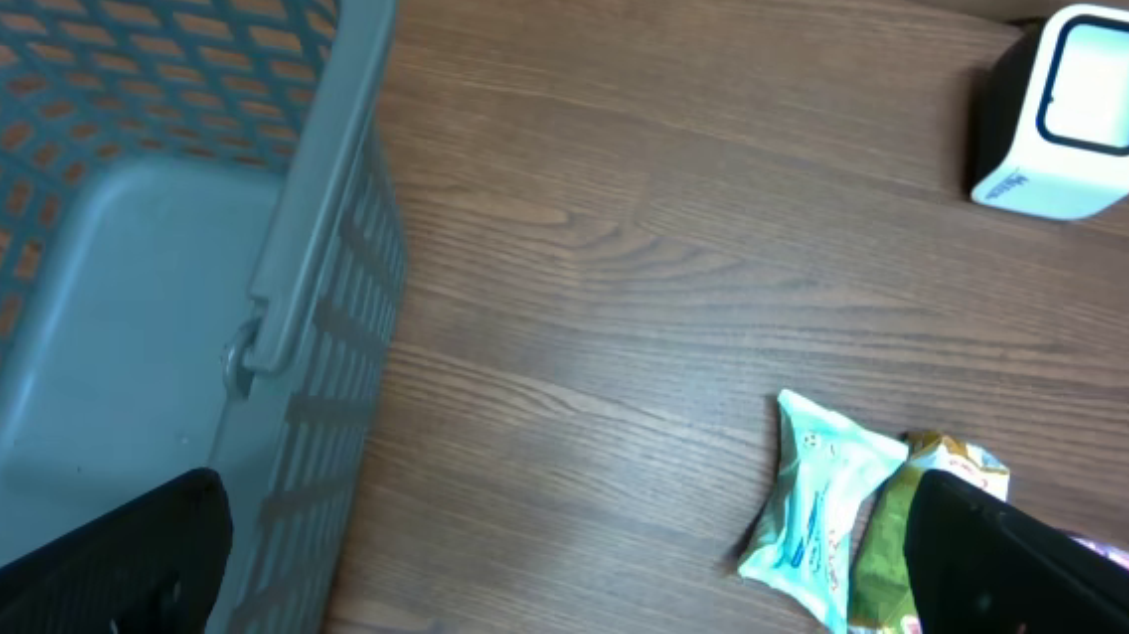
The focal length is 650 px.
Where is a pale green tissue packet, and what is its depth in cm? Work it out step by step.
Location: (839, 458)
Edge pixels: (785, 591), (845, 418)
Span in pixels = √((845 - 785)² + (591 - 418)²) = 183 px
True span ≈ 11.5 cm
Depth = focal length × true span / span in pixels = 650 × 11.5 / 183 = 40.8 cm
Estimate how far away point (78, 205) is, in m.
0.43
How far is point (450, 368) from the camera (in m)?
0.45
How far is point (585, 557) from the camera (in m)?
0.42
